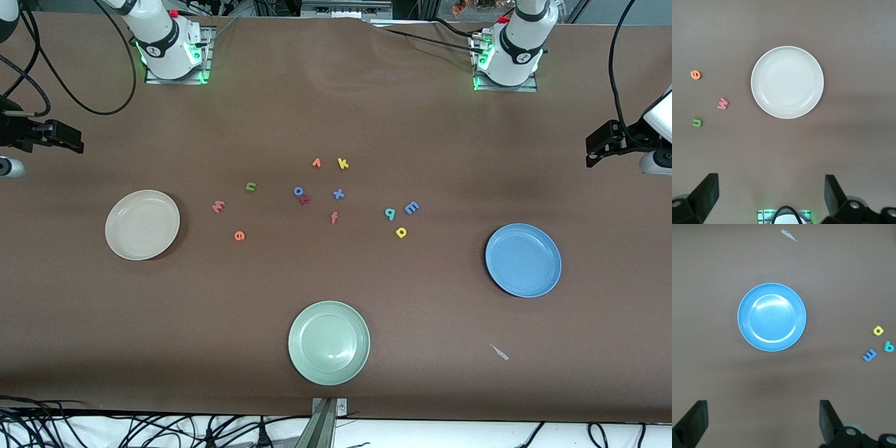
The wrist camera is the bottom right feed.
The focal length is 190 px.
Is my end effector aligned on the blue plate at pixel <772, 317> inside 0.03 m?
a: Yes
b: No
b
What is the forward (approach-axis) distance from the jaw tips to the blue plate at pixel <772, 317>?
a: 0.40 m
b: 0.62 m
a
